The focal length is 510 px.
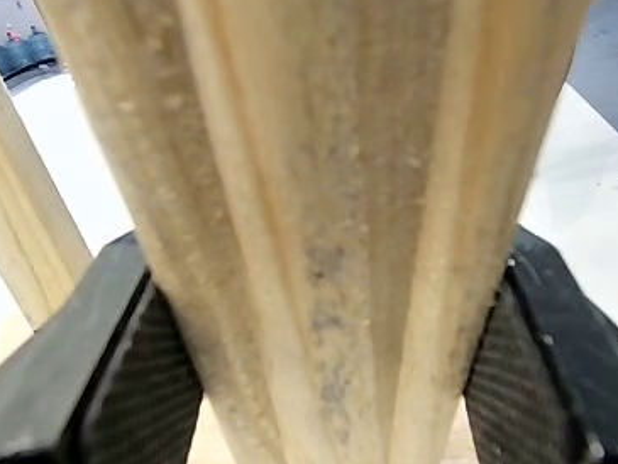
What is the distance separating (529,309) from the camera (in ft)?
0.201

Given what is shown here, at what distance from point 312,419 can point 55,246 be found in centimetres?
18.5

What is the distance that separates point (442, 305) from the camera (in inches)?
2.54

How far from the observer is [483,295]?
6.5 centimetres

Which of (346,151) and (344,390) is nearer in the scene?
(346,151)

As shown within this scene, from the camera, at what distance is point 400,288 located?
2.48 inches

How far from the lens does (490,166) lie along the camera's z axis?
0.172 ft

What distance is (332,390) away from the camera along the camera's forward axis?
0.077 m

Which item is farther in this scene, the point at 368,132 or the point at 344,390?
the point at 344,390

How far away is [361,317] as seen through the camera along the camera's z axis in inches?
2.61

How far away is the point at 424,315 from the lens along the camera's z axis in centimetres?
6.6

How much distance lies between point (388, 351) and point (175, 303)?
0.029 metres

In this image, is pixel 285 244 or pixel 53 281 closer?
pixel 285 244

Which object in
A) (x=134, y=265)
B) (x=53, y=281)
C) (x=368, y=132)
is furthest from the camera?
(x=53, y=281)

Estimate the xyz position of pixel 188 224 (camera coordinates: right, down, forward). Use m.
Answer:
(-0.013, -0.001, 0.058)

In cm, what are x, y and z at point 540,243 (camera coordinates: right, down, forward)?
(3.3, 0.2, 7.2)

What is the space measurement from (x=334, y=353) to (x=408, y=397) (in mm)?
16

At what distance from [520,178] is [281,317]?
34mm

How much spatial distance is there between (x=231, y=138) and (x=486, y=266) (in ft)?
0.111

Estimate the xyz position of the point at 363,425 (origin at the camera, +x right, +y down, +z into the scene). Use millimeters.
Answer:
(9, 31, 85)

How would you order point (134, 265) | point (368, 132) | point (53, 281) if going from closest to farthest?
point (368, 132), point (134, 265), point (53, 281)

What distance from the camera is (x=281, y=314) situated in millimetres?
67

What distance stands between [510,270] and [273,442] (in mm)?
51
